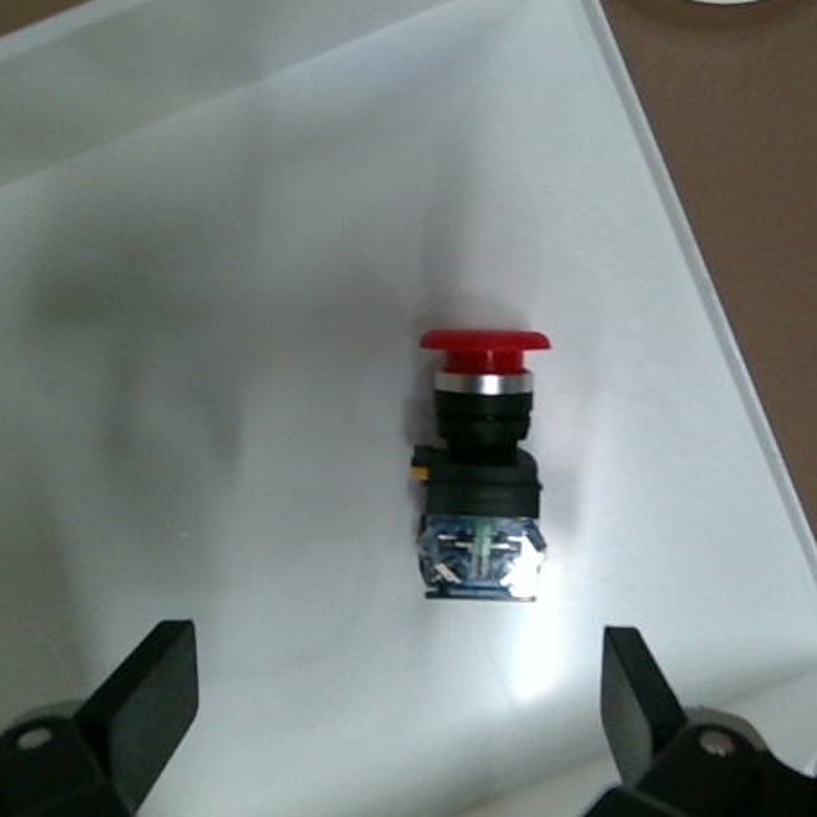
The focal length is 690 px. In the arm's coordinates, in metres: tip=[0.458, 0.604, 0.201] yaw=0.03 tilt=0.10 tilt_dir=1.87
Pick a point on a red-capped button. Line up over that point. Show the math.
Red-capped button: at (476, 353)
Spot straight below the gripper: (417, 588)
Gap right in the image: about 0.018 m
Gap up in the image: about 0.070 m
Image right, in the arm's axes = (cos(yaw), sin(yaw)) = (cos(0.03), sin(0.03)) = (1.000, 0.030)
Image up, in the arm's axes = (-sin(yaw), cos(yaw)) = (-0.030, 1.000)
Move = gap right * image right + gap up * image up = 0.018 * (1.000, 0.030) + 0.070 * (-0.030, 1.000) = (0.016, 0.071) m
Goal = tip + move = (0.458, 0.604) + (0.016, 0.071) = (0.474, 0.675) m
Length of the move = sqrt(0.016^2 + 0.071^2) = 0.073 m
Already lined up (within 0.02 m)? 0.073 >= 0.02, so no
